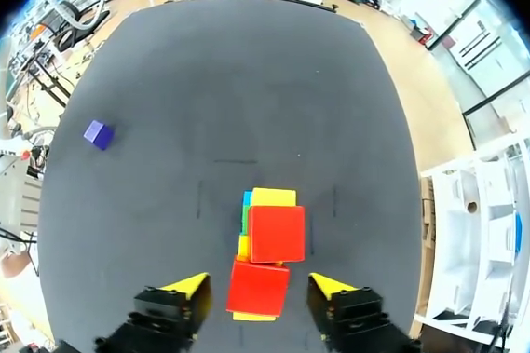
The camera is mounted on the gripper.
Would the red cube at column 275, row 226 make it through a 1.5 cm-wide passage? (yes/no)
no

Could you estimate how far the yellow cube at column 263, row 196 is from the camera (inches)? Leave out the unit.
5.3

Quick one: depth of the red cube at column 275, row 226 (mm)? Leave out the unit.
103

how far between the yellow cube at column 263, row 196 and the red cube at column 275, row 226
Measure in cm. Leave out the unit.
3.6

